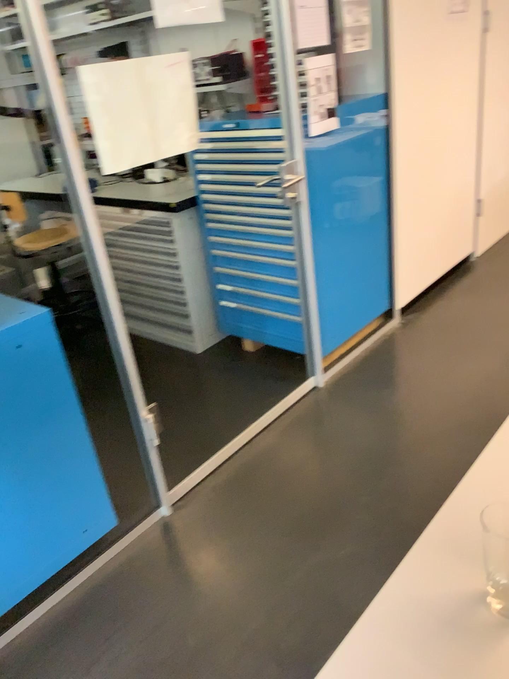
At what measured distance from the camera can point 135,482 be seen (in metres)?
2.30

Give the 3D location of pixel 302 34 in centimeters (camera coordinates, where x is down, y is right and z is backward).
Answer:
(-118, 19, -224)

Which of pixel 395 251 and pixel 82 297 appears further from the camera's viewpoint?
pixel 82 297

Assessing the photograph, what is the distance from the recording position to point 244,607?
1.73 m

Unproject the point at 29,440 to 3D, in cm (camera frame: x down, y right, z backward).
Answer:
(33, -68, -170)

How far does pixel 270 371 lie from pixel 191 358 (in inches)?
20.4

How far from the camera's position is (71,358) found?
3.44 m

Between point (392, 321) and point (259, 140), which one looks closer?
point (259, 140)

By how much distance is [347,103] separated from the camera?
259 centimetres

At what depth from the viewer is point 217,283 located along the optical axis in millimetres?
3234

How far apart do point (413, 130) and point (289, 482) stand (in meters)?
1.98

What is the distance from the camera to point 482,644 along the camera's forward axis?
78cm

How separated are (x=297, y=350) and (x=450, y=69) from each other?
1817 mm

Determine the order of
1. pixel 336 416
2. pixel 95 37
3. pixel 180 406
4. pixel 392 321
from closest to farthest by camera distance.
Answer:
pixel 336 416 < pixel 180 406 < pixel 392 321 < pixel 95 37

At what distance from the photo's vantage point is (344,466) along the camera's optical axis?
88.6 inches

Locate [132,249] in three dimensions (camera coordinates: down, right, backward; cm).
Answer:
(-50, -73, -340)

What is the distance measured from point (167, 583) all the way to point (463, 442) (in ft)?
4.16

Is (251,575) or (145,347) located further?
(145,347)

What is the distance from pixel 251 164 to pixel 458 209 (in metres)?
1.67

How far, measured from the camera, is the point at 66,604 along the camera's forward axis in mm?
1821

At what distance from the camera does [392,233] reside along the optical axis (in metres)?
3.06

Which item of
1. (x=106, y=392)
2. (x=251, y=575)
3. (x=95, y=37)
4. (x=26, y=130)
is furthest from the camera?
(x=26, y=130)

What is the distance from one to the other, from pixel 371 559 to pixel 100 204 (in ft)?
8.16
